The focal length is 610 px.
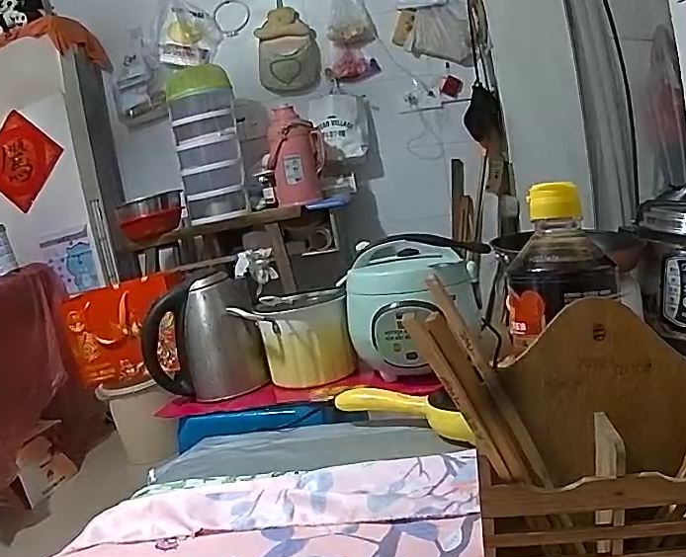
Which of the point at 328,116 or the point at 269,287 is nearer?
the point at 269,287

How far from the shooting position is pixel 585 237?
37.3 cm

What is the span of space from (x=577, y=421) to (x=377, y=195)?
222.0 cm

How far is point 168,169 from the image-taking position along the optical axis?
2559mm

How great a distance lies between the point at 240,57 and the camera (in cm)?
244.0

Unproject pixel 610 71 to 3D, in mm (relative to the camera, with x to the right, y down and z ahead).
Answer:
(1000, -863, 2118)

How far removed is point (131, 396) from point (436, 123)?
1.559m

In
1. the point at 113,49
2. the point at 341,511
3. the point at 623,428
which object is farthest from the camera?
the point at 113,49

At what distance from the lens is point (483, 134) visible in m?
2.335

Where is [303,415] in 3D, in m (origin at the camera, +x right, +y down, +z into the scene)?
(-0.062, 0.217, 0.948)

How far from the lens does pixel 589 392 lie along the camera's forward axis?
0.320 metres

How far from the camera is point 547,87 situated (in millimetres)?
2164

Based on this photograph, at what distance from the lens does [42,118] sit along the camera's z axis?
7.341 ft

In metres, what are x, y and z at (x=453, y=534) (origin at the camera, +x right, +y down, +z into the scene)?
(0.089, 0.200, 0.445)

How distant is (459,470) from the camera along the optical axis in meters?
0.555

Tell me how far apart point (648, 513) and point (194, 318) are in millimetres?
886

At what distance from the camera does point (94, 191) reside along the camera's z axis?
235.6 cm

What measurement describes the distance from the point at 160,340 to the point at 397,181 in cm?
158.4

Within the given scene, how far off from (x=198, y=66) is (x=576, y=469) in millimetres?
2198

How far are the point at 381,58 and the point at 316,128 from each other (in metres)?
0.407

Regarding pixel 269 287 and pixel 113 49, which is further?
pixel 113 49

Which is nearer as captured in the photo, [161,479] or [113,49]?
[161,479]

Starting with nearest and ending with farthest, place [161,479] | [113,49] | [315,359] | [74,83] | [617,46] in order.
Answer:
[161,479]
[315,359]
[617,46]
[74,83]
[113,49]
